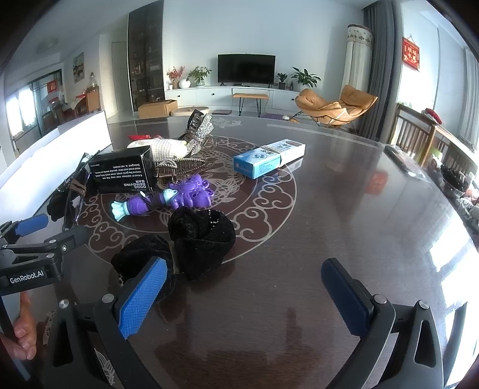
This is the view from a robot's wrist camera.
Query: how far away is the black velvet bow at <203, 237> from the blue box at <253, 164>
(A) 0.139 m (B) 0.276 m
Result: (A) 0.139 m
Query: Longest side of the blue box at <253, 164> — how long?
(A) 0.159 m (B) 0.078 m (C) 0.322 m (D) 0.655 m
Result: (B) 0.078 m
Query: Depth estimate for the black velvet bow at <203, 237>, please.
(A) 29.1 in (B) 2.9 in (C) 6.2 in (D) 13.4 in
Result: (C) 6.2 in
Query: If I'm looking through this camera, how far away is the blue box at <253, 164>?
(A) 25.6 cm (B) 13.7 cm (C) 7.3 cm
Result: (A) 25.6 cm
